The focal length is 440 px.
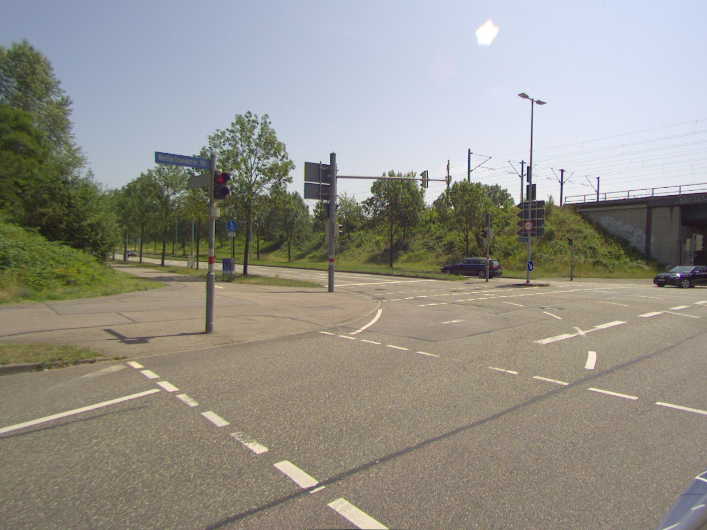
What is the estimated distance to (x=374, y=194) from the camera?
151 feet

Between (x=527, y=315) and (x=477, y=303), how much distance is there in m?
3.35

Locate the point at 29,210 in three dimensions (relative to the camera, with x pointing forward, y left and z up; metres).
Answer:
(24.76, 18.20, 2.96)

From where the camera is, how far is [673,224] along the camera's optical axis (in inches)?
1538

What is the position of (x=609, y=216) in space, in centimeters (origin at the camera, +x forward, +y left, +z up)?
(4372, -2568, 470)

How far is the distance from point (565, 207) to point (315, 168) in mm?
36291

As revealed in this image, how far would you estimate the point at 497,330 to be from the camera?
31.6ft

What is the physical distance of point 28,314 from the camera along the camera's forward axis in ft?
31.8

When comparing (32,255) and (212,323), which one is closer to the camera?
(212,323)

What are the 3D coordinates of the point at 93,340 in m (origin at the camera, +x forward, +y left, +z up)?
(7.57, 4.46, -1.24)

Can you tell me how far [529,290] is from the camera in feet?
66.1

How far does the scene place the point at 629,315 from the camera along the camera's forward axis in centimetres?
1200

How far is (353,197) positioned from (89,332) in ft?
211

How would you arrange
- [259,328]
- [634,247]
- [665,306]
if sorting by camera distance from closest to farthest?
[259,328]
[665,306]
[634,247]

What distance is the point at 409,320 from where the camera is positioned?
11141 millimetres

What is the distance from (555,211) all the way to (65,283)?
44077mm

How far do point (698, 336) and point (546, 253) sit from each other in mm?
33197

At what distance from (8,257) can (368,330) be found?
45.1 feet

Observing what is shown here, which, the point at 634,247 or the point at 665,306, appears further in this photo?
the point at 634,247

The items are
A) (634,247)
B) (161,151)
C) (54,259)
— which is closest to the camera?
(161,151)

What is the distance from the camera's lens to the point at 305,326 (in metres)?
10.2

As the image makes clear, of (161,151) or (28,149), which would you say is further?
(28,149)

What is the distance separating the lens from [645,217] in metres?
40.9
